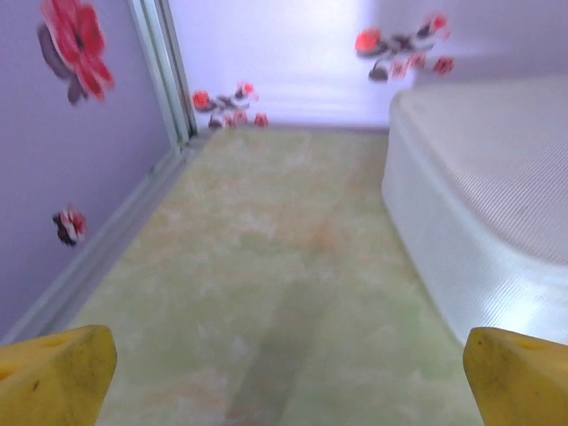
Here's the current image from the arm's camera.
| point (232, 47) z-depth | 0.46 metres |
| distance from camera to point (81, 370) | 0.08 metres |
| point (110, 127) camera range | 0.41 metres |
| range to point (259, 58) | 0.46 metres |
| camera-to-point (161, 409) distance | 0.21 metres |
